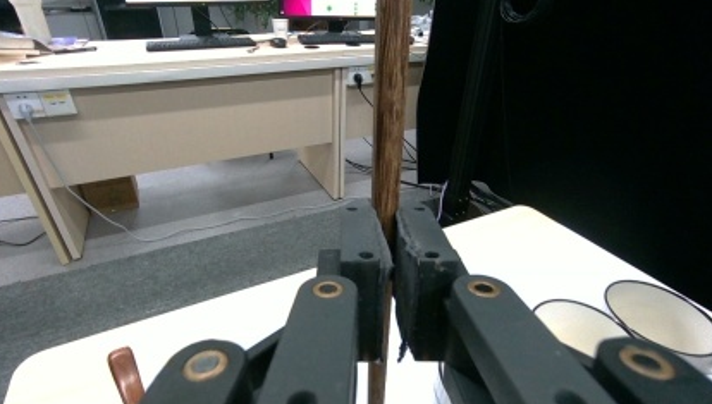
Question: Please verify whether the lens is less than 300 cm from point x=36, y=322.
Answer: Yes

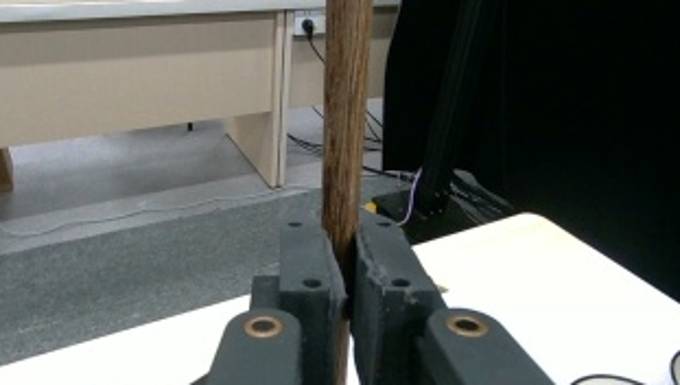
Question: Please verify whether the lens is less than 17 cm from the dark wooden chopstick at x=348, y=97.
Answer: Yes

